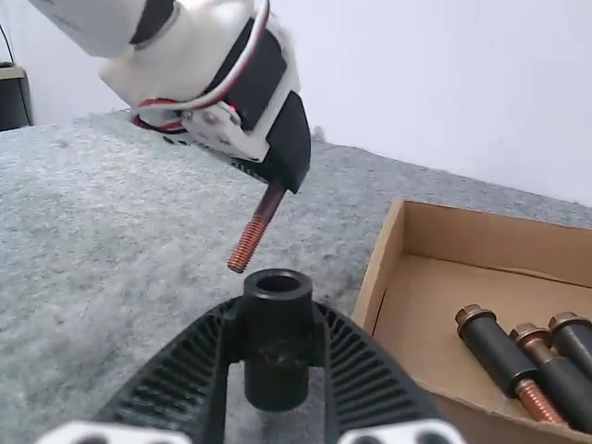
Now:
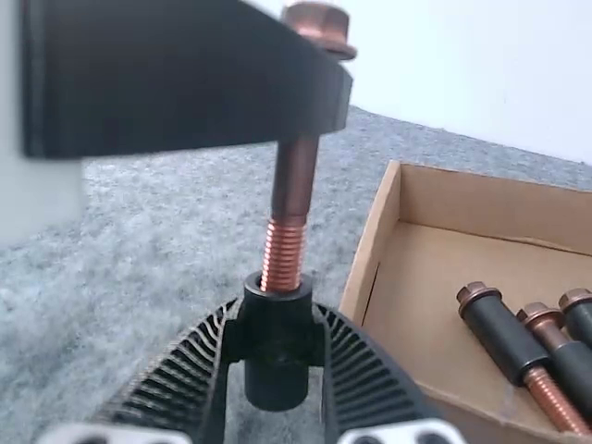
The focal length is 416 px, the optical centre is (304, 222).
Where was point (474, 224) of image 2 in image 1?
[473, 255]
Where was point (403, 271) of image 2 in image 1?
[407, 296]
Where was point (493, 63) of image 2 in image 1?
[489, 112]
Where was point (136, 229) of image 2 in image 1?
[166, 256]
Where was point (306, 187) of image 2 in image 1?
moved
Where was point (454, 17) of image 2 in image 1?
[452, 71]
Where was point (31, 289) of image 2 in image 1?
[78, 306]
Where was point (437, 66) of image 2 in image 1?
[438, 114]
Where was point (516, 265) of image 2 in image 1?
[511, 293]
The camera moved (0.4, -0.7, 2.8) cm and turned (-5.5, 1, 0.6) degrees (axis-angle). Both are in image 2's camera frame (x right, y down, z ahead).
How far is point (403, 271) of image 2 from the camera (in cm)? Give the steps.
Same point in image 1: (407, 296)
Lens distortion: small
With the camera's turn undone = (407, 296) rotated by (5.5, -1, -0.6) degrees = (399, 254)
Disparity in y = 254 - 271 = -17 px
Pixels from centre = 254 - 222 = 32 px
Depth = (focal length * move down - pixels from centre * move ahead) / disparity = (416 * (-0.7) - 32 * 2.8) / (-17) = (-291.2 - 89.6) / (-17) = -380.8 / (-17) = 22.4 cm
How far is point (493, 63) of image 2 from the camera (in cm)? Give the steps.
Same point in image 1: (489, 112)
Lens distortion: small
With the camera's turn undone = (489, 112) rotated by (5.5, -1, -0.6) degrees = (485, 67)
Disparity in x = 485 - 493 = -8 px, too small to triangulate
Depth by eye ≈ 38.4 cm
